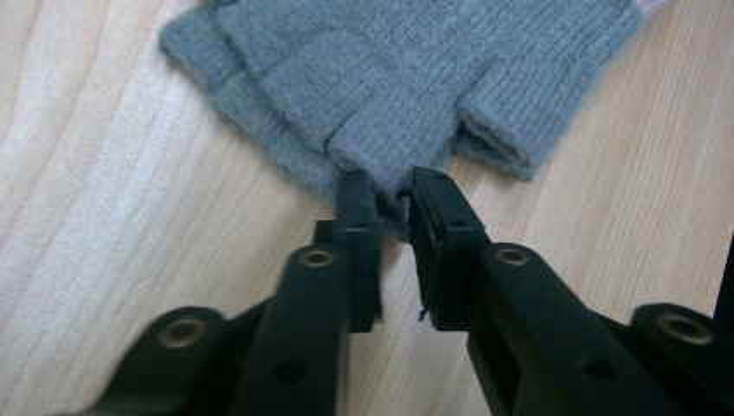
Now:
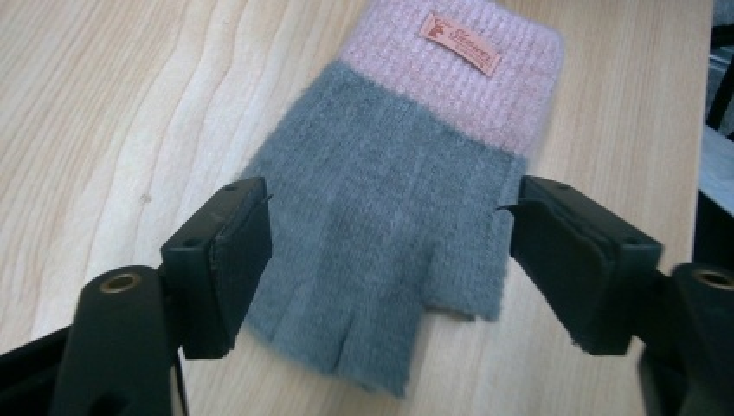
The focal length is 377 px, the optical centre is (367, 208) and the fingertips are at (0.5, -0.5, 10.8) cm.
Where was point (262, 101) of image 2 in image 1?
out of view
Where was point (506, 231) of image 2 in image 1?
[583, 85]
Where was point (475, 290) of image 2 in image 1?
[524, 124]
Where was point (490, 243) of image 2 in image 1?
[561, 88]
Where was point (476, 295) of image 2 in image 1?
[524, 130]
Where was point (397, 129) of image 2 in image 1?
out of view
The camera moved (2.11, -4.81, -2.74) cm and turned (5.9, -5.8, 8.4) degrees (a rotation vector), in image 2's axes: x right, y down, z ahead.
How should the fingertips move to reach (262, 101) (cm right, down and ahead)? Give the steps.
In image 1: out of view, so can't triangulate
Depth by eye ≈ 17.0 cm
Right of the camera = (x - centre x) · depth / focal length = (262 - 367) · 17.0 / 377 = -4.7 cm
Down from the camera = (y - centre y) · depth / focal length = (101 - 208) · 17.0 / 377 = -4.8 cm
Offset = (right, down, depth) - fingertips = (-4.7, -4.8, 17.0) - (0.5, -0.5, 10.8) = (-5.2, -4.3, 6.2) cm
Between the fingers? no
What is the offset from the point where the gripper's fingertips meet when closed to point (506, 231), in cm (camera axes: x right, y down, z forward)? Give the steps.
In image 1: (583, 85)
Lens distortion: small
Corrected for the turn = (583, 85) rotated by (-5.9, 5.8, -8.4) degrees = (610, 87)
Parallax in y = 87 - 231 = -144 px
Pixels from centre = 87 - 208 = -121 px
Depth = (focal length · move down - pixels from centre · move ahead) / parallax = (377 · (-4.81) - (-121) · (-2.74)) / (-144) = (-1813.37 - 331.54) / (-144) = -2144.91 / (-144) = 14.9 cm
Right of the camera = (x - centre x) · depth / focal length = (506 - 367) · 14.9 / 377 = 5.5 cm
Down from the camera = (y - centre y) · depth / focal length = (231 - 208) · 14.9 / 377 = 0.9 cm
Offset = (right, down, depth) - fingertips = (5.5, 0.9, 14.9) - (0.5, -0.5, 10.8) = (5.0, 1.4, 4.1) cm
Between the fingers? no
